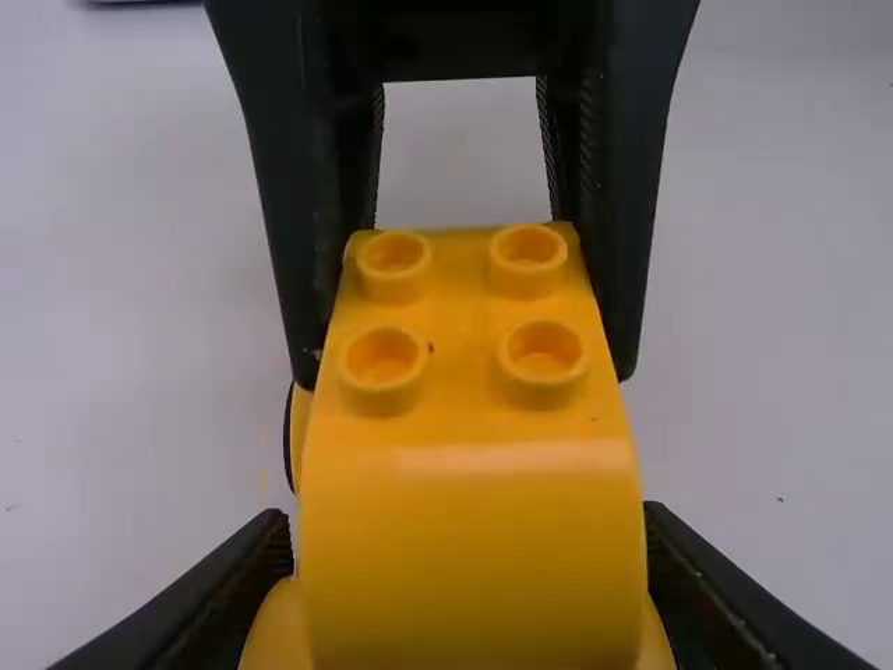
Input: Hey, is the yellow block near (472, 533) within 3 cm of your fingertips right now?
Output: no
